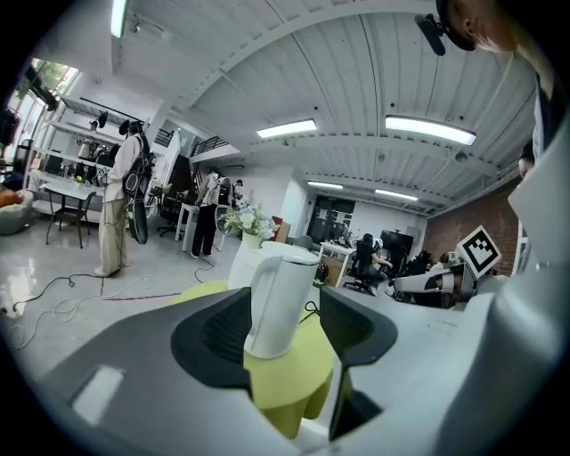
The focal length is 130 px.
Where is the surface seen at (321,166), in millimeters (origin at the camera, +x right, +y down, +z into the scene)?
(1048, -1736, 3627)

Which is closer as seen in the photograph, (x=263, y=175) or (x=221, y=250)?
(x=221, y=250)

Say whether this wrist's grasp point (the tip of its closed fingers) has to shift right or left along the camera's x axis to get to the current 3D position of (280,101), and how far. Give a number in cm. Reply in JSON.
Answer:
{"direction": "left", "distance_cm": 9.8}

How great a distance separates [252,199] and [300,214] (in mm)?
1848

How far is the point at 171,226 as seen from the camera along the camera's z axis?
7.794 feet

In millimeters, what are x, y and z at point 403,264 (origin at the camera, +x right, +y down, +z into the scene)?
(3023, 984, 2749)

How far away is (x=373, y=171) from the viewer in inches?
116.07

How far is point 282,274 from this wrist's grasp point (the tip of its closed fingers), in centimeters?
12.3

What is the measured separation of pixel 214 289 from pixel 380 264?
2.564 meters

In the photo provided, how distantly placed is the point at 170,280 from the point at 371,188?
4.697 meters

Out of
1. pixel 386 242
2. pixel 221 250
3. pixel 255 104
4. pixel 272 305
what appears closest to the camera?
pixel 272 305

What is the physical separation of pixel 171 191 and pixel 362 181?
5.201 metres

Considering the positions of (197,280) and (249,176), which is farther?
(249,176)

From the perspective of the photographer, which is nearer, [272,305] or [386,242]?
[272,305]

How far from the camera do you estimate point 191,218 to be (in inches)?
74.74

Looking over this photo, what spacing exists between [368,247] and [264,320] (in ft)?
8.165

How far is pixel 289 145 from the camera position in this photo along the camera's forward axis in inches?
102.44

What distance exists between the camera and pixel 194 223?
2241 millimetres

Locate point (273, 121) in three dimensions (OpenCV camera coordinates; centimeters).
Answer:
(-23.3, -206.6, 225.6)

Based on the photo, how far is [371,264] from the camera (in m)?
2.210

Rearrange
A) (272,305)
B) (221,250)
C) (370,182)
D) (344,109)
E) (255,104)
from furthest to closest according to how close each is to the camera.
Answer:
(370,182) → (221,250) → (255,104) → (344,109) → (272,305)

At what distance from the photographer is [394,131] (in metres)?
1.517

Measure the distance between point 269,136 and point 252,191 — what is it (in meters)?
2.091

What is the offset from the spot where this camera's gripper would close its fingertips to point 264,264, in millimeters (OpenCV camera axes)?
(-39, 4, 87)

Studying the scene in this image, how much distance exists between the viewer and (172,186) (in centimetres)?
262.6

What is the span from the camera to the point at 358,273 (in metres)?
2.205

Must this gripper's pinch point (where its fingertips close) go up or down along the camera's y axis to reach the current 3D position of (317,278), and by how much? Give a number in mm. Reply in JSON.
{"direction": "down", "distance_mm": 820}
